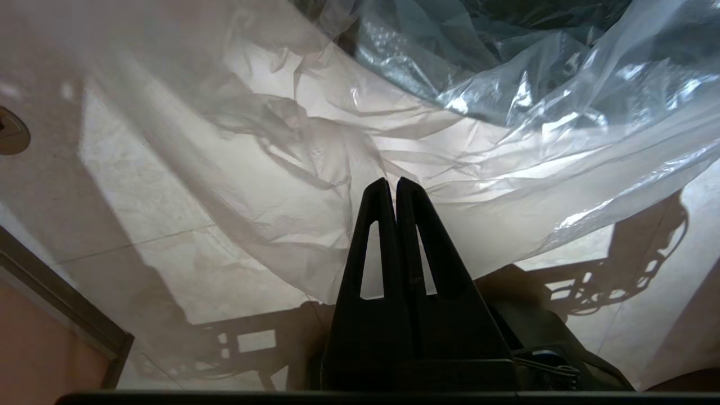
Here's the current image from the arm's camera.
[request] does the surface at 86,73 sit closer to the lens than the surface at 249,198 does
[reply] yes
